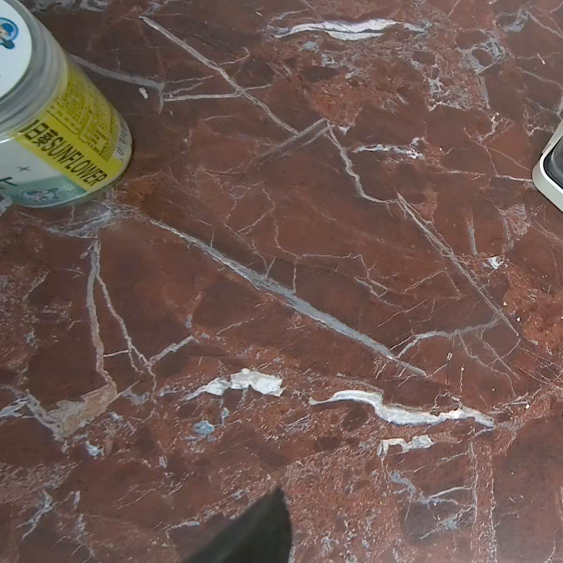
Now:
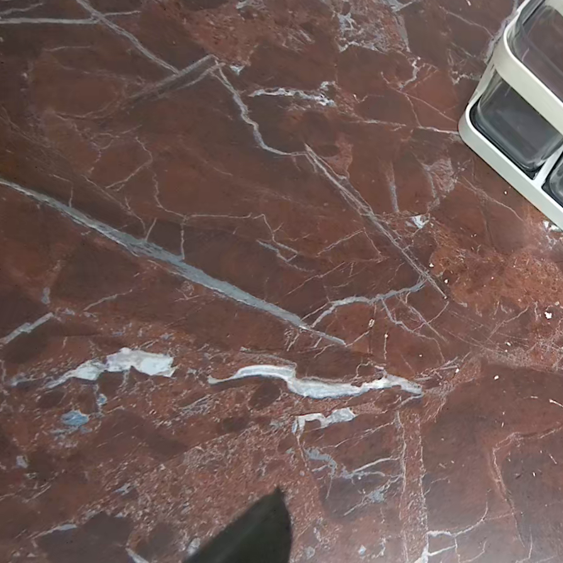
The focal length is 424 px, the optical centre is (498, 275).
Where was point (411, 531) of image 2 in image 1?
[481, 562]
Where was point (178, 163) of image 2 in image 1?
[294, 210]
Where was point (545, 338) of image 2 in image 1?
out of view
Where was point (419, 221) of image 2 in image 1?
[495, 262]
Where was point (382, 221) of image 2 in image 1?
[461, 261]
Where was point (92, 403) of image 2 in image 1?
[217, 415]
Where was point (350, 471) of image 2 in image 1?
[427, 496]
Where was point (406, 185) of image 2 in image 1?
[483, 229]
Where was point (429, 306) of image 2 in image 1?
[502, 342]
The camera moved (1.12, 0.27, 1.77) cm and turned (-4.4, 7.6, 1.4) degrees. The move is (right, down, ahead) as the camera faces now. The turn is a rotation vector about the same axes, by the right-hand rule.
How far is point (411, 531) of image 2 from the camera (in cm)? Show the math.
In image 1: (481, 562)
Lens distortion: small, but non-square pixels can throw off triangulation
Depth ~ 27.3 cm
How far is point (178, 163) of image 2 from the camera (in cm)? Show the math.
In image 1: (294, 210)
Lens distortion: small, but non-square pixels can throw off triangulation
Depth ~ 26.6 cm
